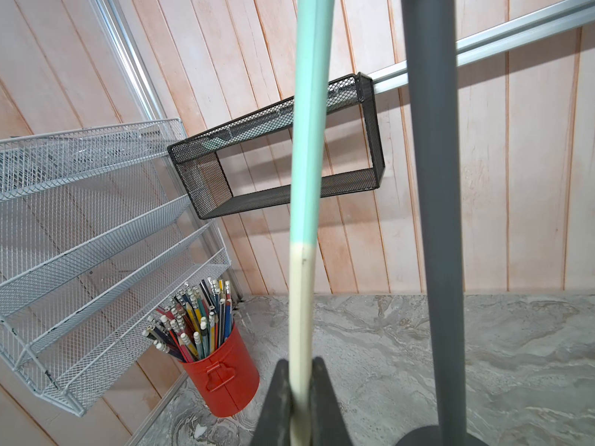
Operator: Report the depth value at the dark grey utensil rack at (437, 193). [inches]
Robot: Close to 3.2 in.
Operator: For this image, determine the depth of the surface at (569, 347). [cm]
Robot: I'd estimate 31.6 cm.
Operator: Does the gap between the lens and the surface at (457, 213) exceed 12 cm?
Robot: Nope
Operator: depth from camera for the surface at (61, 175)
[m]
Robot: Depth: 0.368 m.
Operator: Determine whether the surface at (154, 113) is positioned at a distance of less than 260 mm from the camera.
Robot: Nope
